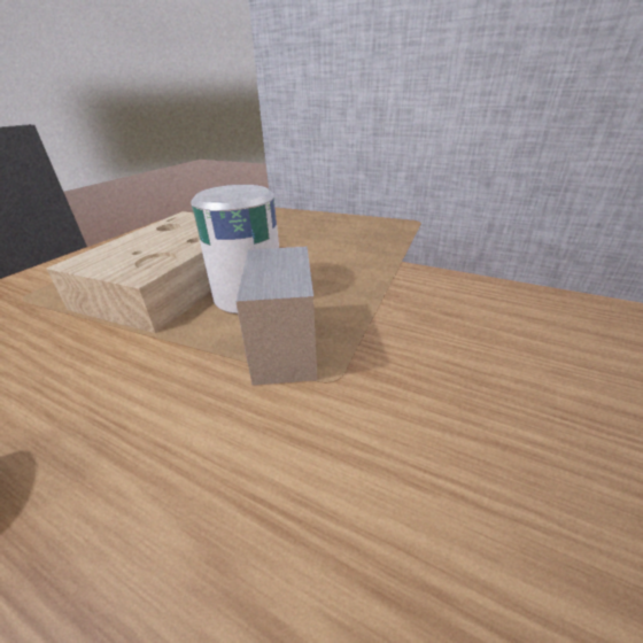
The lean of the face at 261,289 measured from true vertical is 90°.
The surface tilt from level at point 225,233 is 90°.
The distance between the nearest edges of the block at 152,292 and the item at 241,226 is 12 mm.
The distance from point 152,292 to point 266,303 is 147 mm.
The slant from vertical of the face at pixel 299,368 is 0°.
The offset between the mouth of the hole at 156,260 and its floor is 4 mm.
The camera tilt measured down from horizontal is 34°.
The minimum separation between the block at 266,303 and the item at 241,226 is 14 mm.
